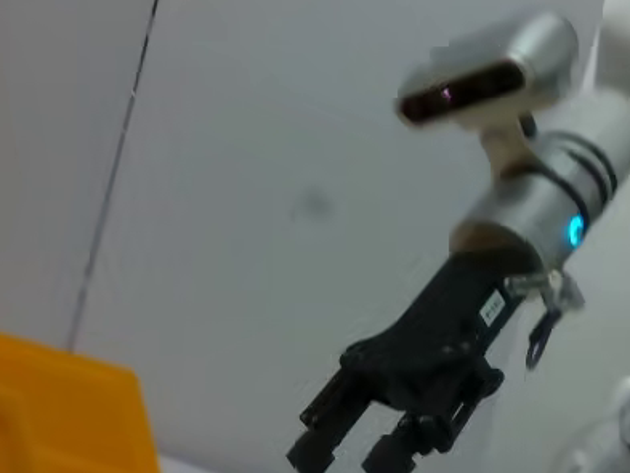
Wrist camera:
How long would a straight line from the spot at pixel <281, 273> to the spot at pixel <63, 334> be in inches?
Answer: 8 inches
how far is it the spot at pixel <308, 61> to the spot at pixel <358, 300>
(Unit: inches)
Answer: 9 inches
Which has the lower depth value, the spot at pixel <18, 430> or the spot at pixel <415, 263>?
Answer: the spot at pixel <18, 430>
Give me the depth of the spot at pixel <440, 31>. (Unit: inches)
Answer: 35 inches
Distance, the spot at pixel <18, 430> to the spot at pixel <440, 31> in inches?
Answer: 22 inches
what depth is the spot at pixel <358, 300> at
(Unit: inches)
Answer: 35 inches
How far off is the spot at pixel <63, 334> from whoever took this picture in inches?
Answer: 36 inches
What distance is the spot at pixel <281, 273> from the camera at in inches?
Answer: 35 inches
